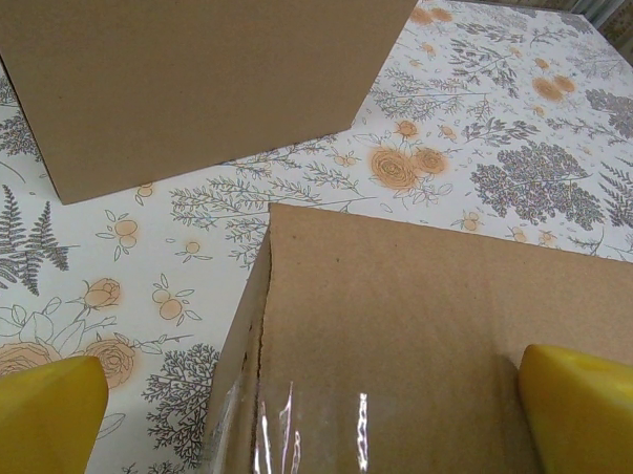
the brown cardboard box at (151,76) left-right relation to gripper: left
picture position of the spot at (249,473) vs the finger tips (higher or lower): lower
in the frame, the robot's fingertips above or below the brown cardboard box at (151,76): below
